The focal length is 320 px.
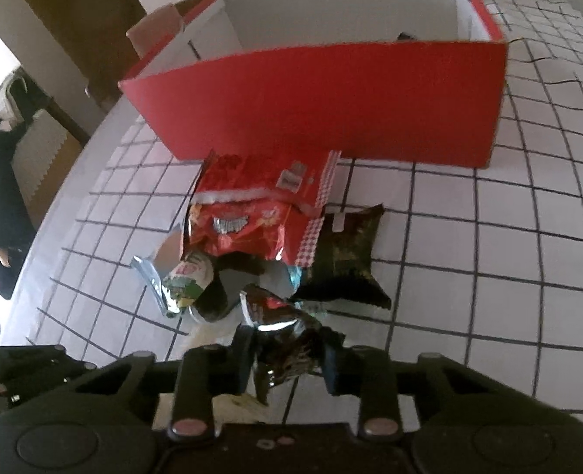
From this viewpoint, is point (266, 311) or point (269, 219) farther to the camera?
point (269, 219)

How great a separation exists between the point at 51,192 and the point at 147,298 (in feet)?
5.796

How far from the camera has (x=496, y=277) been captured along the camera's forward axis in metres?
0.170

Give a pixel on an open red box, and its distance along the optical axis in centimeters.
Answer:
(329, 101), 19.4 centimeters

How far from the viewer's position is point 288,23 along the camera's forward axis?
337mm

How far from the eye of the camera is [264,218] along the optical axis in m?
0.192

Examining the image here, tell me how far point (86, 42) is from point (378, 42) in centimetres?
232.3

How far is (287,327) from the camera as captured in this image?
12.7 cm

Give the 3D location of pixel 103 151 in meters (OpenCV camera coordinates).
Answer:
(-0.262, -0.123, 0.389)

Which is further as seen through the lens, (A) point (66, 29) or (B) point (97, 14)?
(B) point (97, 14)

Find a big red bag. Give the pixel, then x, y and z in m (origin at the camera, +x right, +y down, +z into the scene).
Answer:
(246, 219), at (-0.027, -0.011, 0.197)

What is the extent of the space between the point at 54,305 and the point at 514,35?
0.623m

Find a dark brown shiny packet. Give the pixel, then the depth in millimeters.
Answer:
[280, 328], 128 millimeters

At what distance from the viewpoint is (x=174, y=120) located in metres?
0.247

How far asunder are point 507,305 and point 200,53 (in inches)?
14.22

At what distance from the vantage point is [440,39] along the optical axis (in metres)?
0.295

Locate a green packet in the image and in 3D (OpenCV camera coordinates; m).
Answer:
(186,279), at (-0.068, 0.027, 0.201)

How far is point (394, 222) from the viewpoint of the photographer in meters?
0.210

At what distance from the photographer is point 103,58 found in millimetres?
1714

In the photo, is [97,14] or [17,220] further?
[97,14]

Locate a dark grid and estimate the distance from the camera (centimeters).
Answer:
[489,243], 18.1 centimeters

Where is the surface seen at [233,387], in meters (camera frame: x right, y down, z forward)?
(-0.017, 0.044, 0.088)
